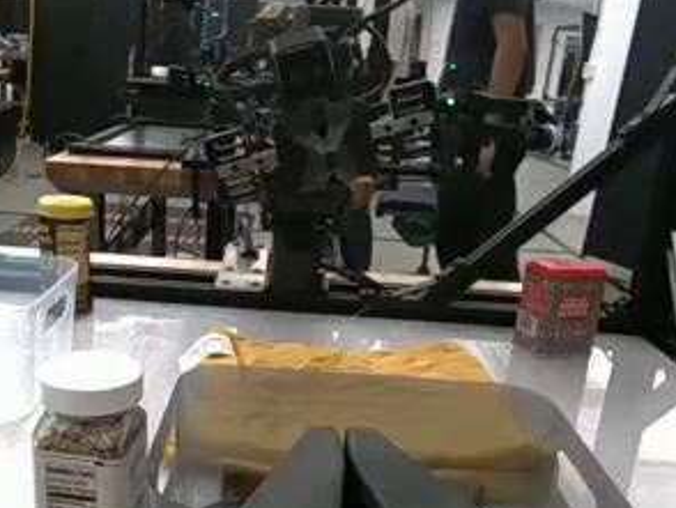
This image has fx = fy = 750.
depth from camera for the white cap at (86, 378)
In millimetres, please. 317 mm
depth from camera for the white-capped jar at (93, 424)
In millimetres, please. 316 mm
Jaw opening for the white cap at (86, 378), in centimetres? 4.1 cm
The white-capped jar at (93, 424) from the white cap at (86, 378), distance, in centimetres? 2.0 cm
